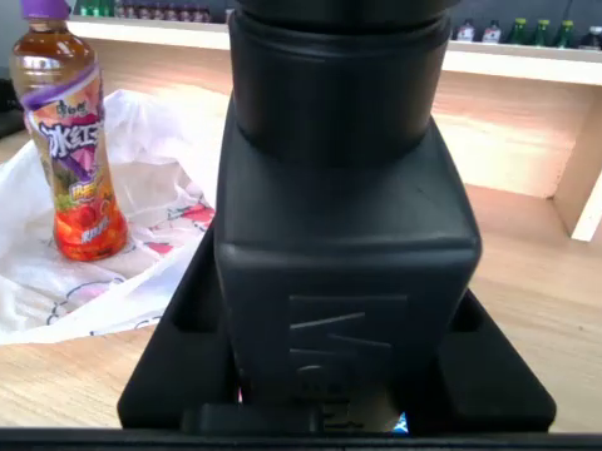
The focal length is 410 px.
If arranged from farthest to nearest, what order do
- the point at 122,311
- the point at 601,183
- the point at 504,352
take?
the point at 601,183 > the point at 122,311 > the point at 504,352

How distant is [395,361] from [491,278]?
35.8 cm

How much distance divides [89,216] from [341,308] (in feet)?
1.144

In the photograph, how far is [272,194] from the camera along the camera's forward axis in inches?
2.37

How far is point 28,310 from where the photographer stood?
29.1cm

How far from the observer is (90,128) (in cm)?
32.3

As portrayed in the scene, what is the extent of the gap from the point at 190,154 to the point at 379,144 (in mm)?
455

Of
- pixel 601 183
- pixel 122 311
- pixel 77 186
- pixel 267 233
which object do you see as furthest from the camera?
pixel 601 183

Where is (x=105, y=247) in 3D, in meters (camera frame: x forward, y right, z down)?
(0.371, -0.180, 0.021)

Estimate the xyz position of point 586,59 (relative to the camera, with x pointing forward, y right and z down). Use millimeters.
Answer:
(402, 270, -158)

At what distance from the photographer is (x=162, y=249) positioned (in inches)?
15.63

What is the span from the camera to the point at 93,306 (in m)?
0.279

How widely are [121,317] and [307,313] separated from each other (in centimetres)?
26.0

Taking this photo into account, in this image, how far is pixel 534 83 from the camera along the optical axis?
494mm

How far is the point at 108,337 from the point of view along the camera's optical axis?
294mm

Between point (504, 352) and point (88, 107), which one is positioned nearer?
point (504, 352)

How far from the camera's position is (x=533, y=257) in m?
0.426

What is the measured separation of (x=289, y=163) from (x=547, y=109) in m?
0.544

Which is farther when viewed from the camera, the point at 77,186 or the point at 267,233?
the point at 77,186

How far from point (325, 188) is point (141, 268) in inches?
13.55

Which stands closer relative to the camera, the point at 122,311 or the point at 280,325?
the point at 280,325

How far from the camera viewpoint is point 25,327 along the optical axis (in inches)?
10.72

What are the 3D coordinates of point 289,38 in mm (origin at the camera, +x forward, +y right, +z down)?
(54, -2, -25)
